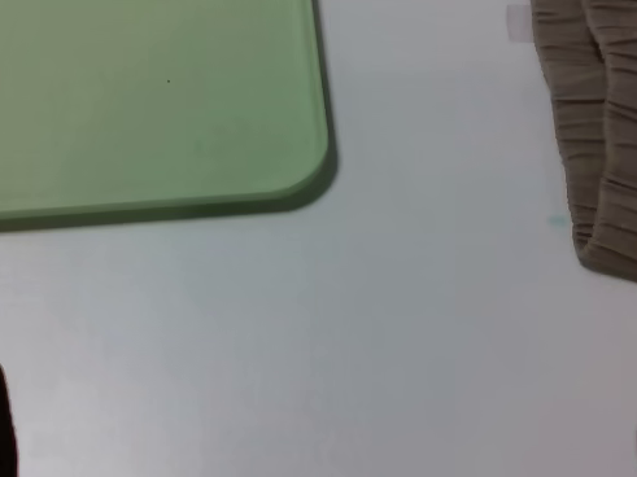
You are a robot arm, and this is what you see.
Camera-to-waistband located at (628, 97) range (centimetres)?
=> 40.9 cm from the camera.
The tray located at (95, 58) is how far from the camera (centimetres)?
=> 43.2 cm.
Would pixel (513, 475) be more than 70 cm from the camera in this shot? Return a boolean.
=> False
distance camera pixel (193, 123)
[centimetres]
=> Roughly 41.4 cm from the viewpoint.
